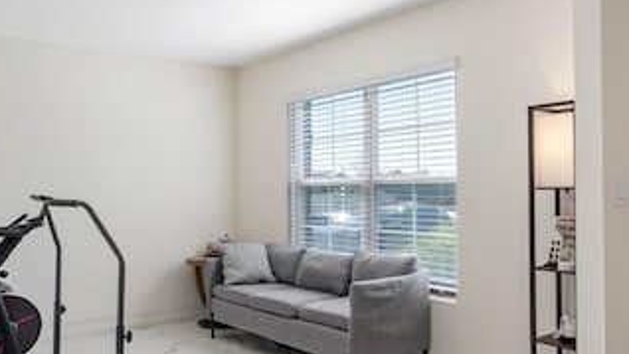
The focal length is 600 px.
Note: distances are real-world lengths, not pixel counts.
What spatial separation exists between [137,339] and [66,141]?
1.81 m

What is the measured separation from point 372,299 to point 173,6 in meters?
2.41

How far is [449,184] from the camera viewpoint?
4159 millimetres

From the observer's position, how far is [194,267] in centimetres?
584

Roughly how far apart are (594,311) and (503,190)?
110 centimetres

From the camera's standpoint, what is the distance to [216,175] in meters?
6.13

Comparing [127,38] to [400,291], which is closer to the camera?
[400,291]

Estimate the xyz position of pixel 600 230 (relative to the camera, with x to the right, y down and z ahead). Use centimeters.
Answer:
(132, 25, 274)

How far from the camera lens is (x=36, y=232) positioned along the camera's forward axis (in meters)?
5.03

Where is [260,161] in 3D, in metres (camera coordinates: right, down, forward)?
(-0.54, -0.15, 5.93)

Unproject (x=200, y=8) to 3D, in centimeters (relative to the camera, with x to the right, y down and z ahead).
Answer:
(-80, -117, 423)

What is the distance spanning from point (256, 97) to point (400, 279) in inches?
110

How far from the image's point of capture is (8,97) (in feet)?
16.3

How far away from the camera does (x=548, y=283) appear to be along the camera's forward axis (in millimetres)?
3470

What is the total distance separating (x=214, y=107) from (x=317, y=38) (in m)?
1.55

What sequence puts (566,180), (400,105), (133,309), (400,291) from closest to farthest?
(566,180), (400,291), (400,105), (133,309)

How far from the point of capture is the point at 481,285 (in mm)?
3811

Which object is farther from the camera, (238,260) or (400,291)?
(238,260)

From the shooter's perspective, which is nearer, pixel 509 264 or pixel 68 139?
pixel 509 264

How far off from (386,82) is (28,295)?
134 inches

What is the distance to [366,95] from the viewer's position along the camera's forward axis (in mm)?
4807

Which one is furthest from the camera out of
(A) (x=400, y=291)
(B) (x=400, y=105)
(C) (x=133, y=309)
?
(C) (x=133, y=309)

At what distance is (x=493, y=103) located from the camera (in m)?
3.78
